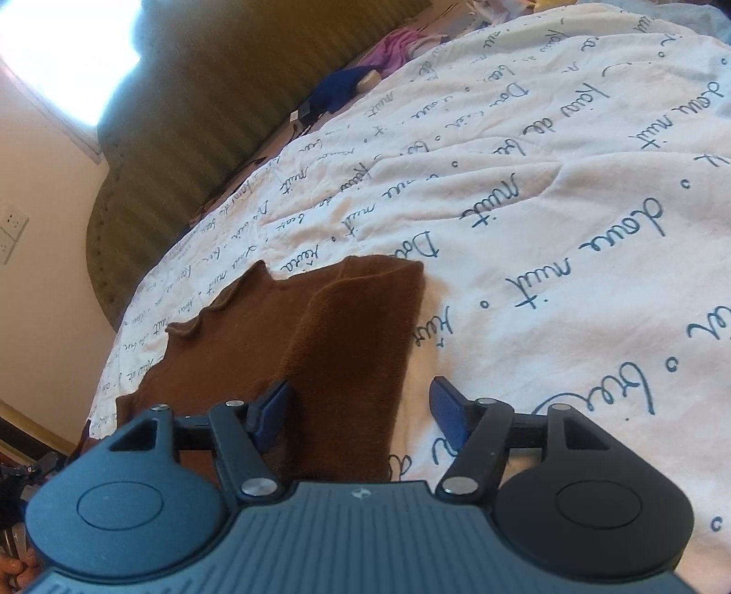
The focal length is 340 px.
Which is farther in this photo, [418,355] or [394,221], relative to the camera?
[394,221]

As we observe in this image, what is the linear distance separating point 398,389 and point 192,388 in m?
0.22

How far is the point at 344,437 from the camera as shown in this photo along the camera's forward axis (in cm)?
13.1

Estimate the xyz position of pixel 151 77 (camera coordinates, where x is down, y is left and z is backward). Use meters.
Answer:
(-0.727, 0.663, -0.744)

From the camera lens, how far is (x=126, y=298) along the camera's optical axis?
869 millimetres

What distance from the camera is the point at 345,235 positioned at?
0.884 ft

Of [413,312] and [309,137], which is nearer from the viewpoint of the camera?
[413,312]

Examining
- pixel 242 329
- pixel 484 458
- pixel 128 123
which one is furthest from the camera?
pixel 128 123

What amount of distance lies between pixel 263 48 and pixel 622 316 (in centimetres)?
133.0

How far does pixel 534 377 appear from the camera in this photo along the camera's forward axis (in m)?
0.12

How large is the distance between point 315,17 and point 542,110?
4.432ft

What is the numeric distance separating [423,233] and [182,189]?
97.1 centimetres

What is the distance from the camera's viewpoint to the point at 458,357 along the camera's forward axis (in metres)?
0.15

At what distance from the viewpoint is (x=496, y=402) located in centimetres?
9.5

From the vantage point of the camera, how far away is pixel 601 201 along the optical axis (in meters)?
0.14

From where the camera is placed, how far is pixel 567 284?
0.13 metres

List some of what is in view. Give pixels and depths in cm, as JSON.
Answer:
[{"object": "white script-printed bedspread", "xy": [570, 228], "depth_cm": 14.4}]

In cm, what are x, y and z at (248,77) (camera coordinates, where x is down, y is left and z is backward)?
(-79.0, 39.0, -93.9)
